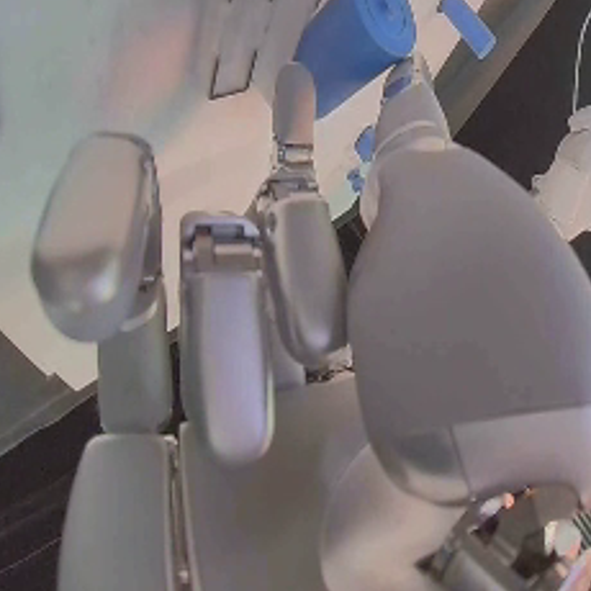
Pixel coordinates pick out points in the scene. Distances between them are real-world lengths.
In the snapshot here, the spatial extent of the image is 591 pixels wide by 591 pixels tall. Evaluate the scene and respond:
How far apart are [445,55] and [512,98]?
464 millimetres

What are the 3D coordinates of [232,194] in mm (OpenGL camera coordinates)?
(-42, 51, -222)

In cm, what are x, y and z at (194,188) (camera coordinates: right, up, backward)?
(-5.8, 4.5, -18.9)

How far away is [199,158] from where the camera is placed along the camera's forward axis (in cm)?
17.0

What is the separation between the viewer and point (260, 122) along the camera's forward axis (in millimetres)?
180

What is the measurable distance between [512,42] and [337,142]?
0.43m

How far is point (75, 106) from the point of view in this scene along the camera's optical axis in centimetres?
10.1

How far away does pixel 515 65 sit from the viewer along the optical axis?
21.41 inches

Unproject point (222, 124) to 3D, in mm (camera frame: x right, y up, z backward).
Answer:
(-37, 65, -160)

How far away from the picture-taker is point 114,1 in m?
0.08

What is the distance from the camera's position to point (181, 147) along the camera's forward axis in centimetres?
15.5

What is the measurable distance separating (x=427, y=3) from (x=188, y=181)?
177 mm

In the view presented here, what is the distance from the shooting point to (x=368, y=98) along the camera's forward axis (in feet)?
0.76

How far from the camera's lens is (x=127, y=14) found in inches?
3.41

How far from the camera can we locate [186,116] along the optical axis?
141 mm

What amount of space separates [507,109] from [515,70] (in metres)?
0.07
